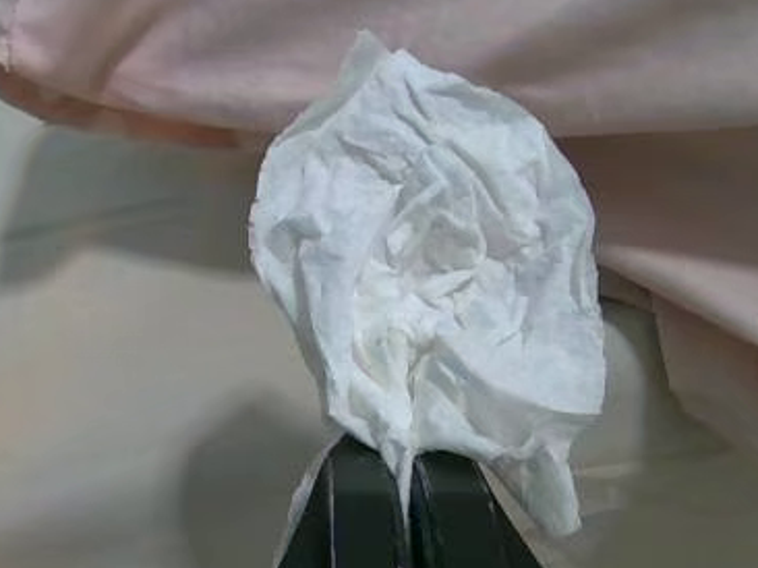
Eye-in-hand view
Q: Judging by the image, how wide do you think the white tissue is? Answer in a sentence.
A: My estimate is 47 millimetres.
